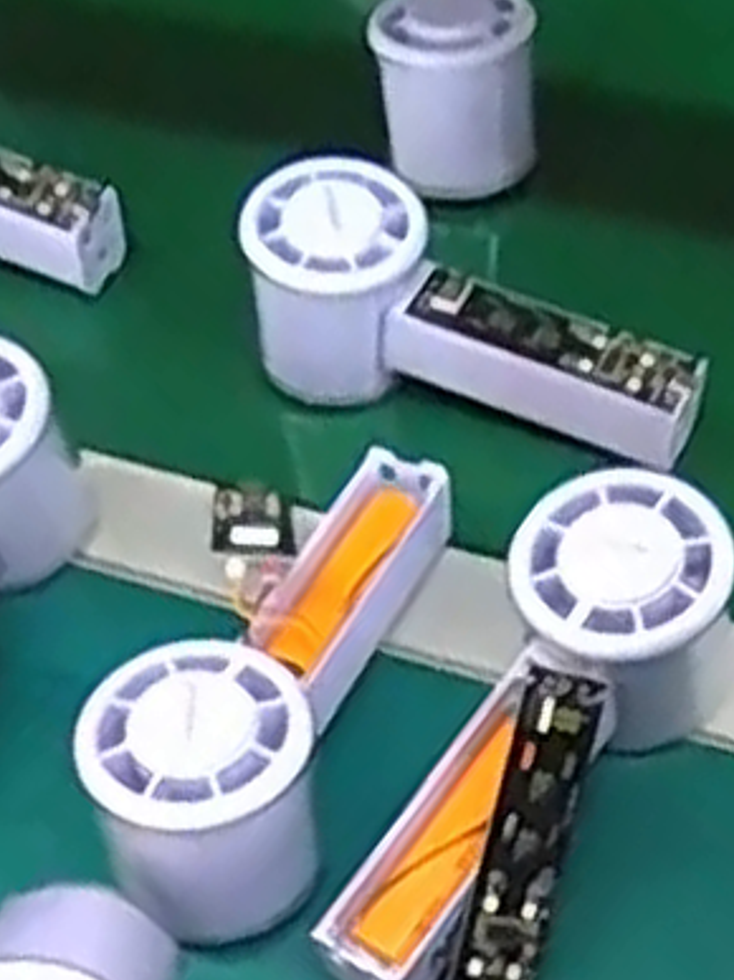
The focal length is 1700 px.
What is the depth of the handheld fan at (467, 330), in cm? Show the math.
Endpoints: (250, 278), (706, 363)
Real size ~ 14.5 cm
Size in the image = sqrt((706 - 250)**2 + (363 - 278)**2) = 464 px
Depth = focal length * real size / size in the image = 1700 * 14.5 / 464 = 53.1 cm
